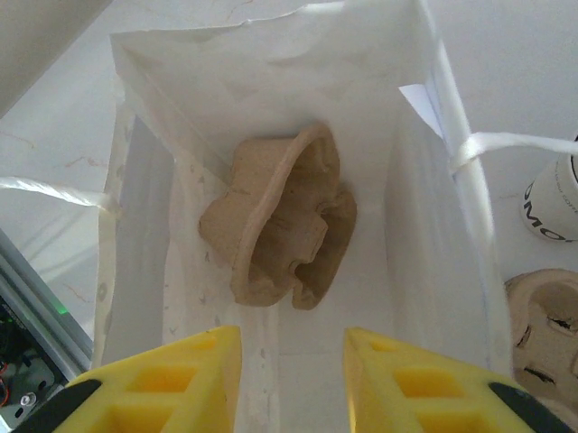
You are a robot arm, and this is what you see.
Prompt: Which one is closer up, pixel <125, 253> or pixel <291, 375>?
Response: pixel <125, 253>

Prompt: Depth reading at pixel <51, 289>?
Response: Depth: 41.5 cm.

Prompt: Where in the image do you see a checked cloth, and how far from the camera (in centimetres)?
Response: No checked cloth in view, so I can't say.

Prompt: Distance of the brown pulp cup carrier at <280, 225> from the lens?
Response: Somewhere near 23.5 cm.

